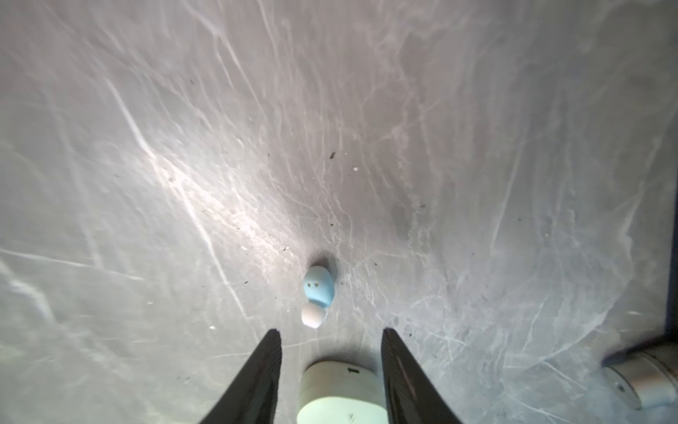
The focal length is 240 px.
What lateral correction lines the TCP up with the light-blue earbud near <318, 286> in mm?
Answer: left by 5
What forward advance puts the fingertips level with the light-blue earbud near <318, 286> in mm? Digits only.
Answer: 30
